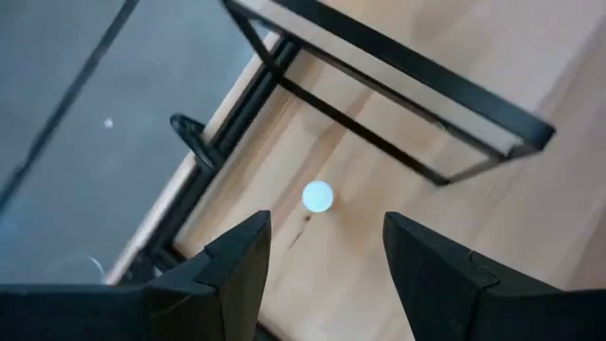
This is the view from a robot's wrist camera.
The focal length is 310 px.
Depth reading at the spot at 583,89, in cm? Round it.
The camera is 27 cm from the spot at 583,89.

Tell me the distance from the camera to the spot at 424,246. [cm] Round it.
Looks like 8 cm.

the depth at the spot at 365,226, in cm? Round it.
I'd estimate 30 cm.

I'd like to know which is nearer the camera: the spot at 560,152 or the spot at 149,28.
The spot at 560,152, by the look of it.

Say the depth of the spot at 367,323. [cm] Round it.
Looks like 29 cm.

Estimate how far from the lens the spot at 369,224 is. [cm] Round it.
That's 30 cm.

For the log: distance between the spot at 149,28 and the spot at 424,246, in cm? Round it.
They're about 161 cm apart.

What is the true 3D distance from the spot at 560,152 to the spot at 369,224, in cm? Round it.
Approximately 18 cm.

